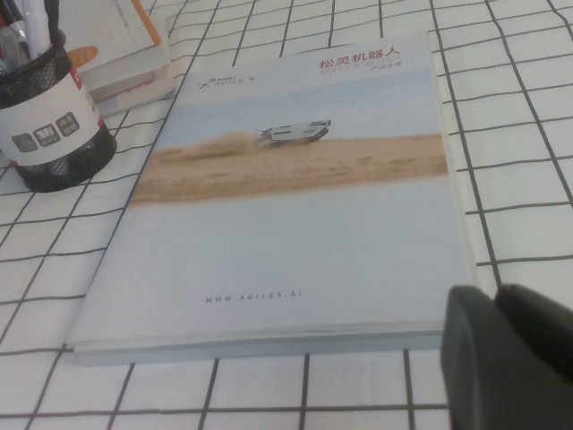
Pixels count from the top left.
Question: Does the booklet at pixel (295, 206) appear deeper in the image than the pen holder at pixel (54, 134)?
Options: No | Yes
Answer: No

Question: What is the depth value of the spot at (377, 92)?
Options: 414 millimeters | 120 millimeters | 274 millimeters | 181 millimeters
Answer: 414 millimeters

Question: Please determine how far apart the pen holder at pixel (54, 134) and the booklet at pixel (295, 206) are.
Options: 384 millimeters | 205 millimeters
Answer: 205 millimeters

Question: What's the distance to the spot at (417, 186) from the camera position?
Options: 322 millimeters | 97 millimeters | 53 millimeters | 177 millimeters
Answer: 322 millimeters

